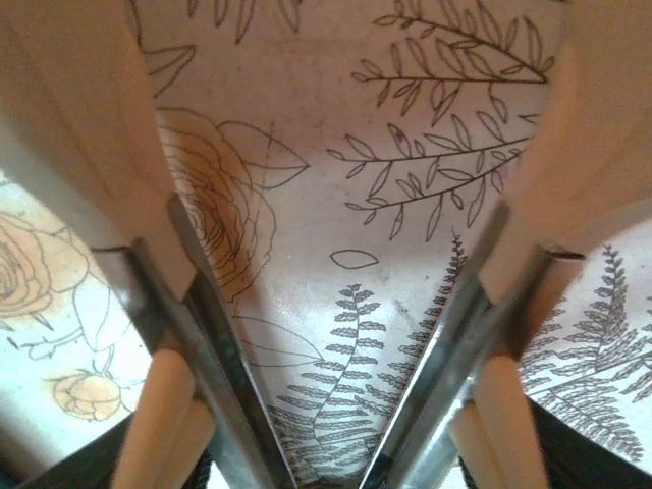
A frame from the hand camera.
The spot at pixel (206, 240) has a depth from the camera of 7.6 cm.
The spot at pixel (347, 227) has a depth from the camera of 7.5 cm.
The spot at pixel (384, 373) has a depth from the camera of 9.4 cm.
